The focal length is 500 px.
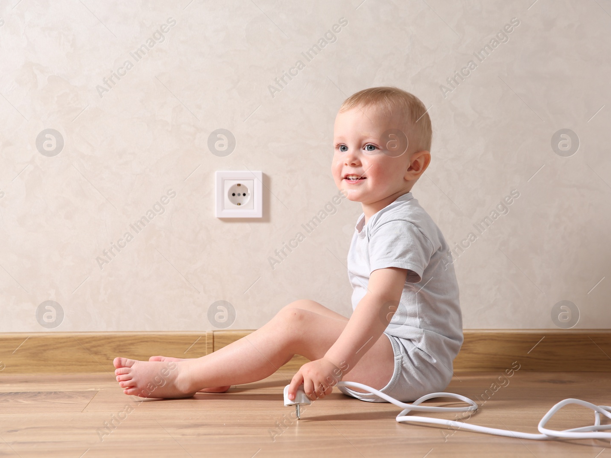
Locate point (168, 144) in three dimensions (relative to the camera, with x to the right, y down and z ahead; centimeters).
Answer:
(-28, -18, 103)

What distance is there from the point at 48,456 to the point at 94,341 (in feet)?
1.48

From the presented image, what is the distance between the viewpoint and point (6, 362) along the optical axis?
3.33 feet

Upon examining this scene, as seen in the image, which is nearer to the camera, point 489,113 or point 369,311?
point 369,311

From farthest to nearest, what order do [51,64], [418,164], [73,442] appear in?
1. [51,64]
2. [418,164]
3. [73,442]

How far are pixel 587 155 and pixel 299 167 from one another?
620 millimetres

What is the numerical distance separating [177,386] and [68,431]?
0.18 m

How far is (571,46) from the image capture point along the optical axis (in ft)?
3.48

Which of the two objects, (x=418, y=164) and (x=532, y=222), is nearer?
(x=418, y=164)

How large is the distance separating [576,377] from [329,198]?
623 mm

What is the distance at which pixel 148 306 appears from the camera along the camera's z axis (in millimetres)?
1046

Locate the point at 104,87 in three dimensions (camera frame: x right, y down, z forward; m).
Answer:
(-0.41, -0.29, 1.02)

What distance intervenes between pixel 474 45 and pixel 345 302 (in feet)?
2.00

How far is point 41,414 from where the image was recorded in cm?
76

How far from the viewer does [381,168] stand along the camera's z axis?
2.63 feet

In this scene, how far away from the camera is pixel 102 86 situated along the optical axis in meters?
1.02

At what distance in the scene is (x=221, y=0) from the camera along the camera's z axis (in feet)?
3.38

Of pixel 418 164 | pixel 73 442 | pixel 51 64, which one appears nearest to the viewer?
pixel 73 442

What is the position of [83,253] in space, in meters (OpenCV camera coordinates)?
(-0.46, 0.05, 1.03)

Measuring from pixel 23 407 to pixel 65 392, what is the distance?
9 centimetres

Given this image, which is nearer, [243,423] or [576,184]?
[243,423]

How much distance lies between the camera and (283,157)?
3.43ft

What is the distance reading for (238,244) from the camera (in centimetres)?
105
